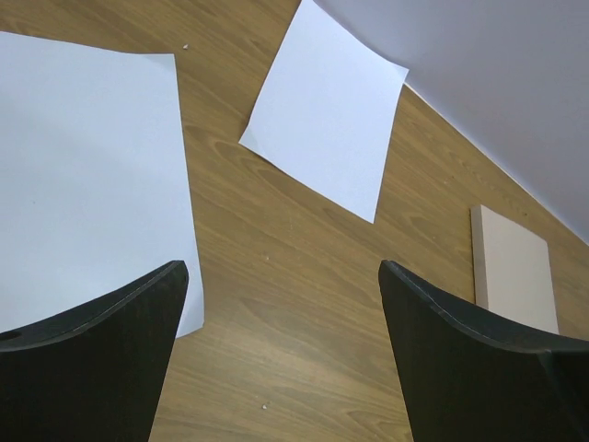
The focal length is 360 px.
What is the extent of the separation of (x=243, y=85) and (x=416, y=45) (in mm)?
304

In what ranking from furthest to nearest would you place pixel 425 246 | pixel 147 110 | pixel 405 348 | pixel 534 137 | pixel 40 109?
pixel 534 137
pixel 425 246
pixel 147 110
pixel 40 109
pixel 405 348

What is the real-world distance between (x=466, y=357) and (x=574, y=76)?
0.638 metres

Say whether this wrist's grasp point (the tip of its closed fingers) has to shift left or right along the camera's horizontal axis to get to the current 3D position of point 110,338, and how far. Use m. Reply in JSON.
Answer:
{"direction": "left", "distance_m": 0.041}

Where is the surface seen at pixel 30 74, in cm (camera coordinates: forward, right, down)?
(32.6, -24.4, -13.8)

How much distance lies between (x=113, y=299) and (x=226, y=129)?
0.343 metres

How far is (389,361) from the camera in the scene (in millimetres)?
446

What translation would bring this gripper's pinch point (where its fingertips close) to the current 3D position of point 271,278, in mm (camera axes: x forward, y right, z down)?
(246, -21, 39)

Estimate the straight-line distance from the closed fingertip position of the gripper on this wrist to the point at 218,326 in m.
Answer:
0.230

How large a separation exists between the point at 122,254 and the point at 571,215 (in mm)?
874

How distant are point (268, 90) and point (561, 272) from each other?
2.244 feet

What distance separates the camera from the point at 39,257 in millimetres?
294

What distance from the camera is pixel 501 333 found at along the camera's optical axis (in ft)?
0.245

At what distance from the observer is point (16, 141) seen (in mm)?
307

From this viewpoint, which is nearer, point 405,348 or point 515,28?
point 405,348

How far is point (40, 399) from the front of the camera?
0.217 feet

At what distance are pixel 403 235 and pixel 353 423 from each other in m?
0.254

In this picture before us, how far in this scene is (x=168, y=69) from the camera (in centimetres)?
39.7

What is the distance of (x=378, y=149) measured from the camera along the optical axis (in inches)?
21.20

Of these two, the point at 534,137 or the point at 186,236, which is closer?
the point at 186,236

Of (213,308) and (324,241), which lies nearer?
(213,308)

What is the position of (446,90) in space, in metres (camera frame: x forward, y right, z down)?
(0.617, 0.259, -0.232)

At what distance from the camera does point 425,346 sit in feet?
0.328

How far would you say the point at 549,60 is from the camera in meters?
0.521

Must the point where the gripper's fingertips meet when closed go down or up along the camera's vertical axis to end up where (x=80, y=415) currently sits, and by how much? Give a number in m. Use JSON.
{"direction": "down", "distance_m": 0.023}

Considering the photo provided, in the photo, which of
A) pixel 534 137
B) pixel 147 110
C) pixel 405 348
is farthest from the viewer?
pixel 534 137

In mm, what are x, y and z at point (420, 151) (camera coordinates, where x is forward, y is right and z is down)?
(590, 202, -121)
